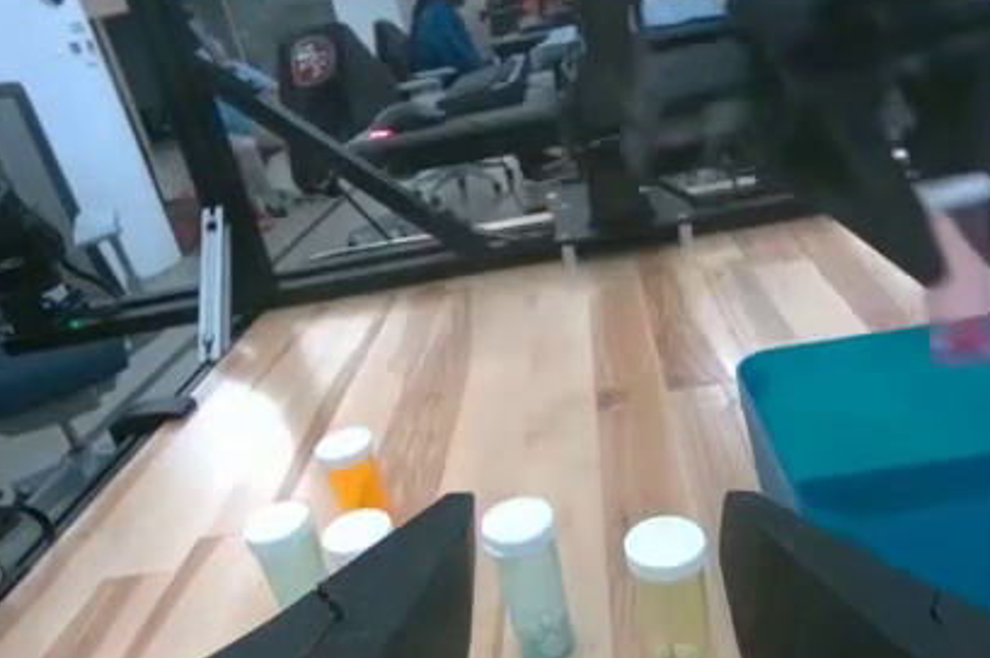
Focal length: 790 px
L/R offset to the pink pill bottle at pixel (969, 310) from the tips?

right: 139 millimeters

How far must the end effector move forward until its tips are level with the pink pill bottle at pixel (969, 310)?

163 millimeters

